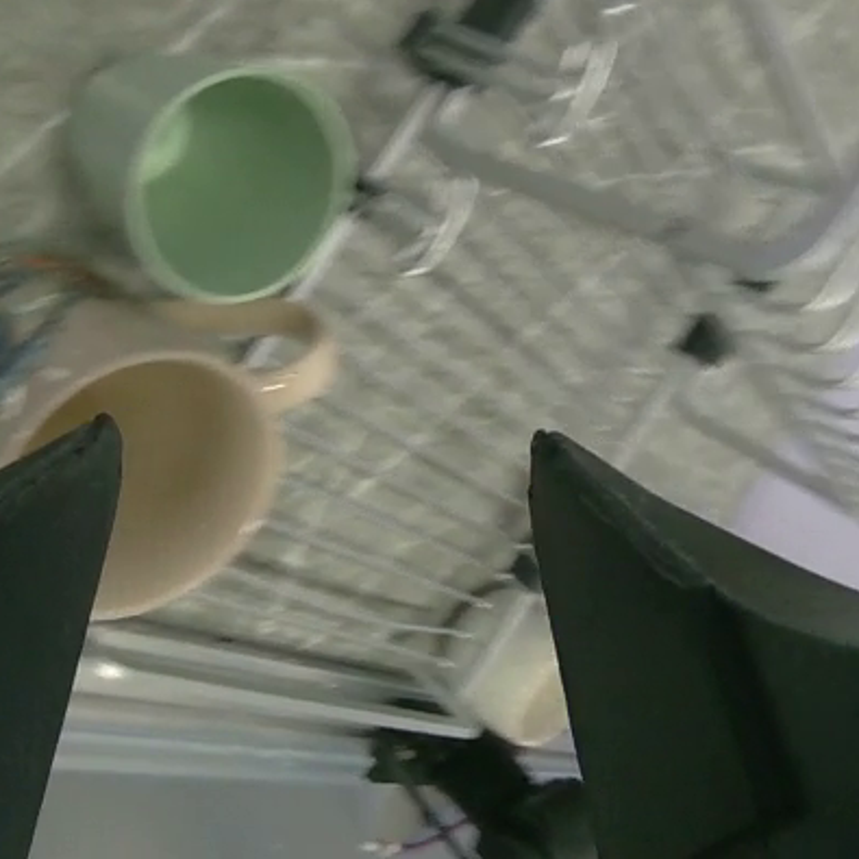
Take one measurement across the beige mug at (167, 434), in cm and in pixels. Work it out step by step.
Real size ≈ 9.3 cm
Edge pixels: (52, 338), (265, 515)
Apparent size = √((265 - 52)² + (515 - 338)²) = 277 px
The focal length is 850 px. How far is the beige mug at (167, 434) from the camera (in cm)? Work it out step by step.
Depth = focal length · real size / apparent size = 850 · 9.3 / 277 = 28.5 cm
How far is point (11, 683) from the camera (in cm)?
10.4
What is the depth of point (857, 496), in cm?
43.0
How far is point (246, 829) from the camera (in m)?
0.589
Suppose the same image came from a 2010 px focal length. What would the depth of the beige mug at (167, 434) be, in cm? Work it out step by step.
Depth = focal length · real size / apparent size = 2010 · 9.3 / 277 = 67.5 cm
